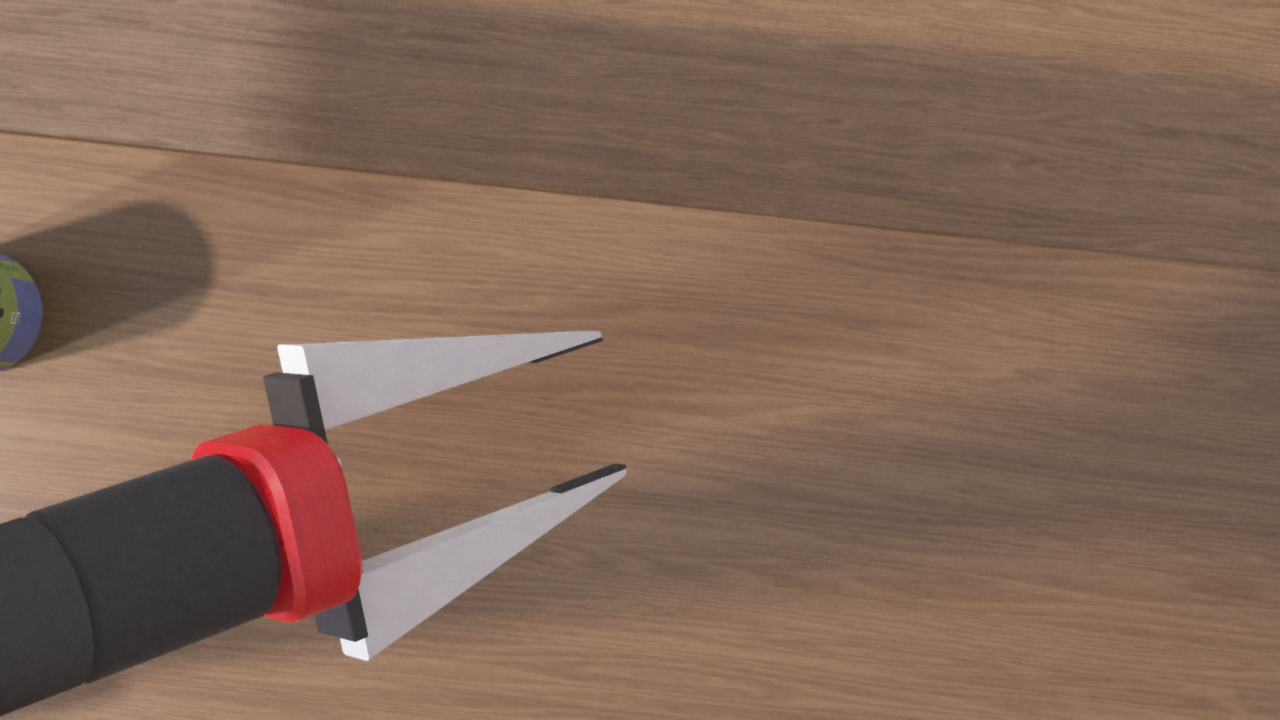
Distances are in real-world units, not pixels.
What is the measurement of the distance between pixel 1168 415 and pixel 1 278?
61.2 centimetres

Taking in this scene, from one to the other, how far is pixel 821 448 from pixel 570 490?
39.0 cm

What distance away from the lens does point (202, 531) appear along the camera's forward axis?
598mm

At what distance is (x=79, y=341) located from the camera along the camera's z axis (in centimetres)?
108.4

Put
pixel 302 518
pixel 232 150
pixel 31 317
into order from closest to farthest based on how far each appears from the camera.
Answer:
pixel 302 518 → pixel 31 317 → pixel 232 150

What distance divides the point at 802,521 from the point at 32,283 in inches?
16.87

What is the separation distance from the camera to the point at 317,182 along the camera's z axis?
3.562 feet

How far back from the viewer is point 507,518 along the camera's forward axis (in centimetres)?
69.3

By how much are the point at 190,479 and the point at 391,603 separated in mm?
87

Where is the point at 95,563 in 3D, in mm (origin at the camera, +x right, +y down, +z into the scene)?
(-155, 58, 577)

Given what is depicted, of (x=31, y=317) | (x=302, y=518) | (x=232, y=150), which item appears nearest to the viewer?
(x=302, y=518)

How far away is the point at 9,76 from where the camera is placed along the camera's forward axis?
180.4 centimetres

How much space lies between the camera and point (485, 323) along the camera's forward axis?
108.4 cm

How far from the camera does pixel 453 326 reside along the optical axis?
108.4cm

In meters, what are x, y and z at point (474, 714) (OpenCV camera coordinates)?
(-0.088, 0.189, 1.080)

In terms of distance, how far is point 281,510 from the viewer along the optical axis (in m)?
0.610

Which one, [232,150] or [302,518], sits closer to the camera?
[302,518]

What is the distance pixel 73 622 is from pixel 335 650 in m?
0.516

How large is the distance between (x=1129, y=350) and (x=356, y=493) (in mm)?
421

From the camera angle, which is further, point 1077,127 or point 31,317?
point 1077,127

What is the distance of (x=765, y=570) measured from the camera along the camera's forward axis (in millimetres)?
1082

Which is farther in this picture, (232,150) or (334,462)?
(232,150)

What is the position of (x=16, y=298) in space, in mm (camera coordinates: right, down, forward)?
(-319, -31, 1036)
